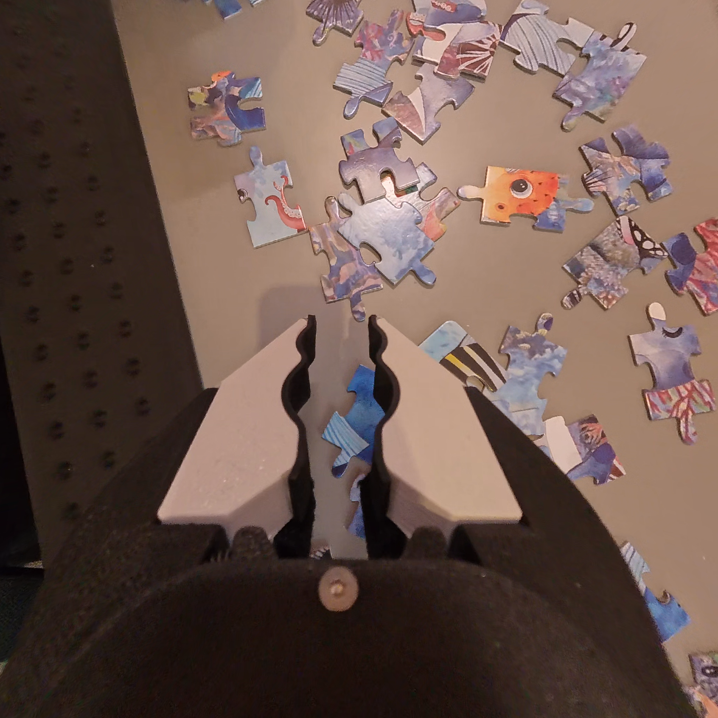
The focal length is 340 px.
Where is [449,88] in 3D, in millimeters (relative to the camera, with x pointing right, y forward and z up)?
(54, 206, 164)

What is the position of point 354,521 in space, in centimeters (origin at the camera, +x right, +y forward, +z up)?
(-0.3, 19.0, -8.9)

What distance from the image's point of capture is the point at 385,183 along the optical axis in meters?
0.201

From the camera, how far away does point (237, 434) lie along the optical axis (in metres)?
0.078

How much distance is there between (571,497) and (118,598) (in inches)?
3.16

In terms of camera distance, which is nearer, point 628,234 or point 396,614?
point 396,614

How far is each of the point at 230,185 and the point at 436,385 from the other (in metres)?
0.187

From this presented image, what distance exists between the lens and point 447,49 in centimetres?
20.6

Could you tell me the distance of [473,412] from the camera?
0.088 metres

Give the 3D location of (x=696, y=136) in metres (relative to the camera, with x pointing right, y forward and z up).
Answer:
(0.193, 0.204, 0.128)

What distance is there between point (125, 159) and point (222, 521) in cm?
22.5

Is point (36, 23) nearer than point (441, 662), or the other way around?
point (441, 662)

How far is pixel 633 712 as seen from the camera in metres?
0.042

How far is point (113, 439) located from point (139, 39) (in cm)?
25.1

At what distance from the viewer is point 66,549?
0.056 m

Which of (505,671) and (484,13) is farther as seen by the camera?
(484,13)

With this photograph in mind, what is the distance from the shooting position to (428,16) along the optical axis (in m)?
0.208

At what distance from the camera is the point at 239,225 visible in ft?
0.662

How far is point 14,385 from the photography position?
17.5 cm

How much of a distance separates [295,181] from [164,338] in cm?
12.0
